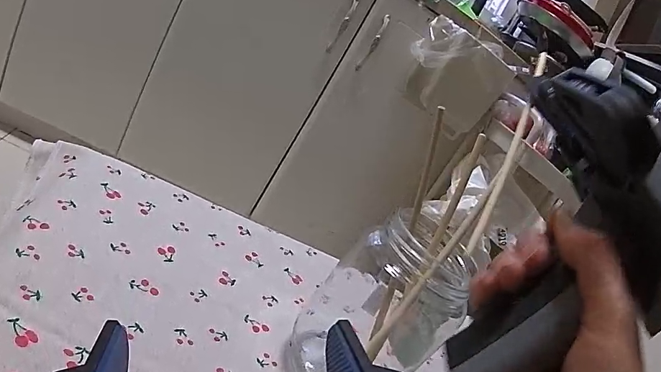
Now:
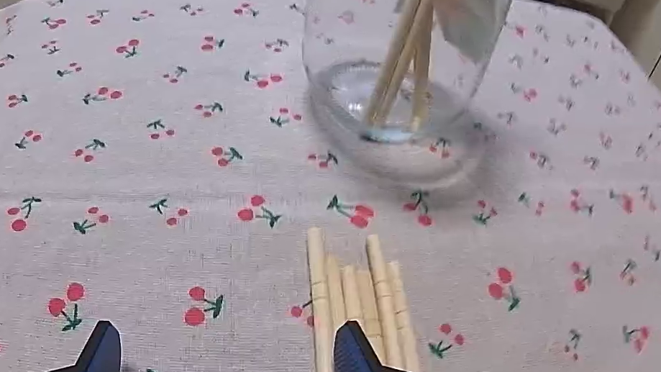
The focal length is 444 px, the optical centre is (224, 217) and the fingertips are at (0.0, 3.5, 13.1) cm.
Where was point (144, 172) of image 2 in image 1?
[169, 366]
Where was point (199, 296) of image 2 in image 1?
out of view
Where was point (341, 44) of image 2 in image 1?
[316, 317]
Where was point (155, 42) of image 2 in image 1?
[186, 257]
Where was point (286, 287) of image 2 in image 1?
out of view
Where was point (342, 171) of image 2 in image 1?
out of view
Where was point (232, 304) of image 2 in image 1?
out of view
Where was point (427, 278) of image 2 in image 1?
out of view
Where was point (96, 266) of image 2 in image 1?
out of view
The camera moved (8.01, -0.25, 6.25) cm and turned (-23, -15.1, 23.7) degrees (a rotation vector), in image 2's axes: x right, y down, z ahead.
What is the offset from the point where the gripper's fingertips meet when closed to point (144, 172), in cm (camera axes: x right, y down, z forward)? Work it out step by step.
Same point in image 1: (169, 366)
Lens distortion: small
Without the rotation = (169, 366) rotated by (23, 15.1, -23.7) degrees = (311, 172)
Disparity in x = 311 - 144 = 167 px
Pixels from centre = 311 - 224 = 87 px
Depth = (focal length · move right - pixels from centre · move ahead) / disparity = (444 · 8.01 - 87 · 6.25) / 167 = (3556.44 - 543.75) / 167 = 3012.69 / 167 = 18.0 cm
Right of the camera = (x - centre x) · depth / focal length = (144 - 224) · 18.0 / 444 = -3.2 cm
Down from the camera = (y - centre y) · depth / focal length = (172 - 217) · 18.0 / 444 = -1.8 cm
From the fingertips = (right, down, depth) - fingertips = (-3.2, -1.8, 18.0) - (0.0, 3.5, 13.1) = (-3.2, -5.3, 4.9) cm
Would closing now pinch that exact spot? no
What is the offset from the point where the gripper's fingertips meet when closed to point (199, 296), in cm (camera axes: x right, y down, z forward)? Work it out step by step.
Same point in image 1: out of view, so can't triangulate
Depth ≈ 14.6 cm
Right of the camera = (x - centre x) · depth / focal length = (199 - 224) · 14.6 / 444 = -0.8 cm
Down from the camera = (y - centre y) · depth / focal length = (296 - 217) · 14.6 / 444 = 2.6 cm
From the fingertips = (right, down, depth) - fingertips = (-0.8, 2.6, 14.6) - (0.0, 3.5, 13.1) = (-0.8, -0.9, 1.5) cm
Would closing now pinch that exact spot? no
